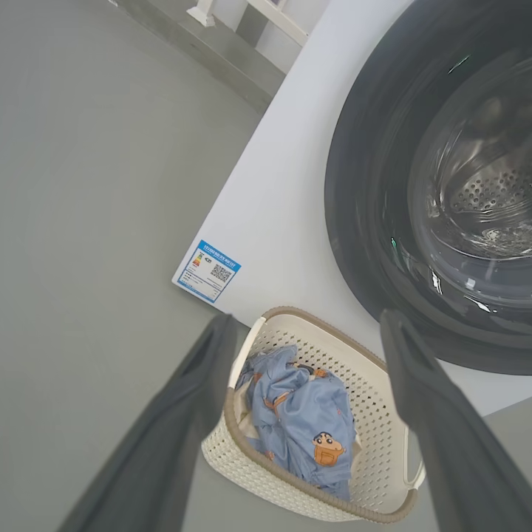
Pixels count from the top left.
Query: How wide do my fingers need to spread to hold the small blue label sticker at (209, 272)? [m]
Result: roughly 0.064 m
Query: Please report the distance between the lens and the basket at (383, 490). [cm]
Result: 48.6 cm from the camera.
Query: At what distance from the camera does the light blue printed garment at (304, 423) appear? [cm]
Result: Somewhere near 47.5 cm.
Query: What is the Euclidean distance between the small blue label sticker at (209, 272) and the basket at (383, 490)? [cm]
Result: Around 38.4 cm, point to point.
